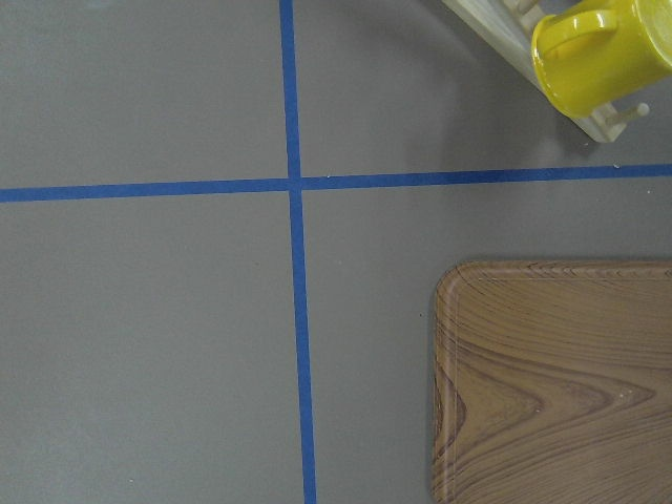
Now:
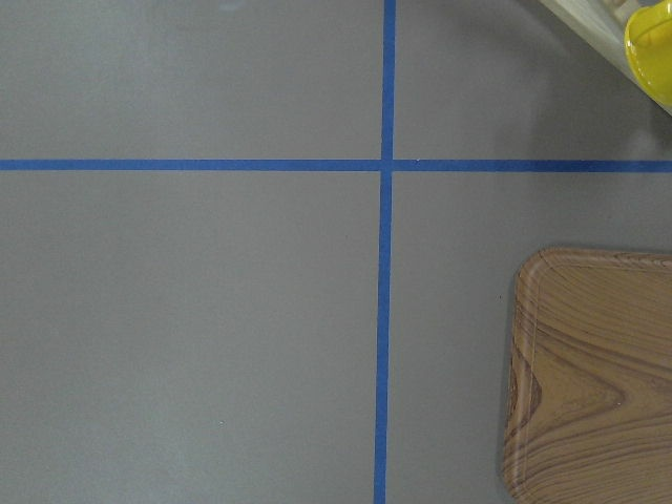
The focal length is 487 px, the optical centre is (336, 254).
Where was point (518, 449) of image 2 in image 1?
[446, 468]
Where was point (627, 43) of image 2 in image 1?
[533, 53]
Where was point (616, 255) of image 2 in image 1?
[529, 266]
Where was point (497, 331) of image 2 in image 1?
[419, 350]
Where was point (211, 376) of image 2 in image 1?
[115, 430]
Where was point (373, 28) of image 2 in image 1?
[269, 31]
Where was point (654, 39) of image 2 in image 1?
[561, 53]
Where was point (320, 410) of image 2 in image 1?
[242, 451]
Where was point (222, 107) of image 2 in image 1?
[98, 124]
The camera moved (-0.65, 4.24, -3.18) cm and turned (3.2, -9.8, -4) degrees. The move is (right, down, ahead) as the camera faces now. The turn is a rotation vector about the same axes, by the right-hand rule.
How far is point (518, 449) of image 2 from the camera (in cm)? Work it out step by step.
Match in image 1: (446, 468)
Lens distortion: small
Without the rotation = (446, 468) rotated by (-3.2, 9.8, 4) degrees = (525, 525)
Parallax in y = 525 - 449 = 76 px
Pixels from centre = 525 - 254 = 271 px
Depth = (focal length × move down - pixels from centre × move ahead) / parallax = (487 × 4.24 - 271 × (-3.18)) / 76 = (2064.88 - (-861.78)) / 76 = 2926.66 / 76 = 38.5 cm
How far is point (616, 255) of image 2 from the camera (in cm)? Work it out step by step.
Match in image 1: (529, 266)
Lens distortion: small
Without the rotation = (529, 266) rotated by (-3.2, 9.8, 4) degrees = (632, 313)
Parallax in y = 313 - 255 = 58 px
Pixels from centre = 313 - 254 = 59 px
Depth = (focal length × move down - pixels from centre × move ahead) / parallax = (487 × 4.24 - 59 × (-3.18)) / 58 = (2064.88 - (-187.62)) / 58 = 2252.5 / 58 = 38.8 cm
